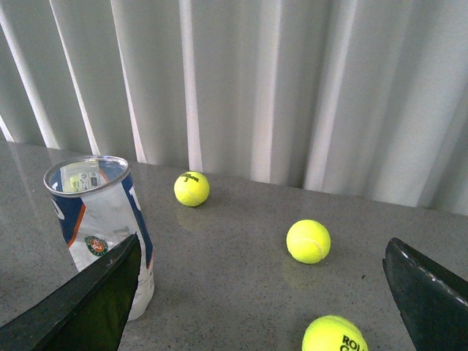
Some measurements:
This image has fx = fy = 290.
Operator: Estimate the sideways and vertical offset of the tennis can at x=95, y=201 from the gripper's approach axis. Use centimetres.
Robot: left: 13.4 cm, down: 7.8 cm
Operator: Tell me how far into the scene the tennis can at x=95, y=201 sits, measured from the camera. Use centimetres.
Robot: about 26.1 cm
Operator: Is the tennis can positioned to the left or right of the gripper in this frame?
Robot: left
